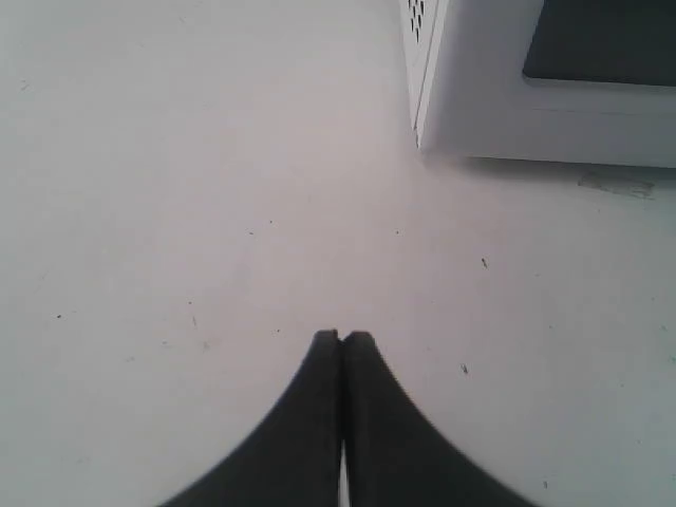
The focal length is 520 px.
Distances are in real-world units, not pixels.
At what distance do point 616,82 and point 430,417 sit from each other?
23.8 centimetres

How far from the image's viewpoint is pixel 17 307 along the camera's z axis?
0.274 m

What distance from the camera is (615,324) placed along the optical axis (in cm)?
28.7

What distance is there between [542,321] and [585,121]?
0.140 meters

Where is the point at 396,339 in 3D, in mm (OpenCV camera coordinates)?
(32, 57, 272)

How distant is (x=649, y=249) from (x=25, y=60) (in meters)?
0.510

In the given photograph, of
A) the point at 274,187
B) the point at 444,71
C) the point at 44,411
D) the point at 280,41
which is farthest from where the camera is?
the point at 280,41

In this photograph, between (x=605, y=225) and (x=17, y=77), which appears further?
(x=17, y=77)

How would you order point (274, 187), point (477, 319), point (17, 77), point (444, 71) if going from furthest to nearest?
point (17, 77), point (274, 187), point (444, 71), point (477, 319)

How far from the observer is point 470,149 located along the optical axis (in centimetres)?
35.7

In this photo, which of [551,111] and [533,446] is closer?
[533,446]

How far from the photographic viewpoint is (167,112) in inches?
16.25

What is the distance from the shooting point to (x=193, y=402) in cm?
24.1

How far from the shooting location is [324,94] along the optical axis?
1.458 ft

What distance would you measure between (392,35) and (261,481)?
527 millimetres

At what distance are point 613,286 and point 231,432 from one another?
0.229 meters

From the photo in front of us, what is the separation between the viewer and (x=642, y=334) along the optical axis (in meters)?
0.284

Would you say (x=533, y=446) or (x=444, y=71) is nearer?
(x=533, y=446)

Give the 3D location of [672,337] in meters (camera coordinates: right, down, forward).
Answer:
(0.181, 0.058, 0.283)

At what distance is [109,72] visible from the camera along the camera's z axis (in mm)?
452

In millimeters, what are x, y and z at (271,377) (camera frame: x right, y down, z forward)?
(-31, 71, 252)

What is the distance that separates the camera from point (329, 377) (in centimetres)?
9.3

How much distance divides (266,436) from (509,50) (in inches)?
11.42
